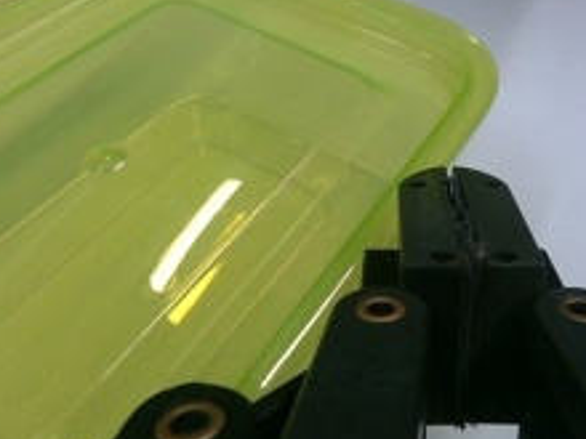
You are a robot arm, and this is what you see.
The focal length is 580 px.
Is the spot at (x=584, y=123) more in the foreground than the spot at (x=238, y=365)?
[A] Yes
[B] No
B
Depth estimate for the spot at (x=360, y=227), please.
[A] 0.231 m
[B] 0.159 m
B
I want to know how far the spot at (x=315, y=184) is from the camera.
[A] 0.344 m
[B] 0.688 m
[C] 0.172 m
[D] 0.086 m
C
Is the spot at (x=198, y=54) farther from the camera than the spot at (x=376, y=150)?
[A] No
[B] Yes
B
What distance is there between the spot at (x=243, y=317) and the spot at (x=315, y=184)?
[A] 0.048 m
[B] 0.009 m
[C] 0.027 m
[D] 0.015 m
A
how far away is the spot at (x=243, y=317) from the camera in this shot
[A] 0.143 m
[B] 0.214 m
A
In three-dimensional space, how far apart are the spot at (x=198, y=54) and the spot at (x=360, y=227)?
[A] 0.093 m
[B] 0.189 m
A
